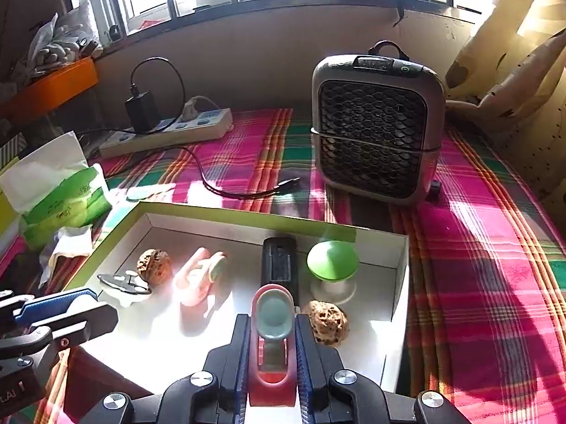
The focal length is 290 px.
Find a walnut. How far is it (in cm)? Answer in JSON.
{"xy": [329, 322], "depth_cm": 15.3}
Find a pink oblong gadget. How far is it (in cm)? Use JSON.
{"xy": [269, 389], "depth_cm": 9.8}
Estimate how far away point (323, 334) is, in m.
0.153
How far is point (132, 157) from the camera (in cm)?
43.2
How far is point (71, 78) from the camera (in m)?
0.418
